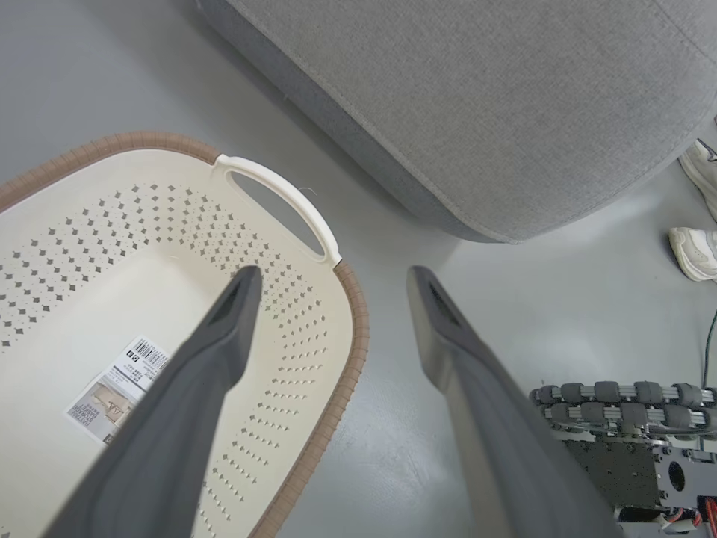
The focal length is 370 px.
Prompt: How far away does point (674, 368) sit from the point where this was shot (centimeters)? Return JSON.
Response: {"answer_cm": 61.5}

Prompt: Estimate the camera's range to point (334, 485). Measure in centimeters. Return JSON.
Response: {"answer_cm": 32.3}

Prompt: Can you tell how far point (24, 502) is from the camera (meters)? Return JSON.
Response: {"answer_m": 0.203}

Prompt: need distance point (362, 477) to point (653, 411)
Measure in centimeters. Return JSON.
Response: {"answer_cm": 25.2}

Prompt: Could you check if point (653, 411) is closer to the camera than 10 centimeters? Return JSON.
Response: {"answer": false}

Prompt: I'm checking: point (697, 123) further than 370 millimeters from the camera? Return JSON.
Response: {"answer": false}

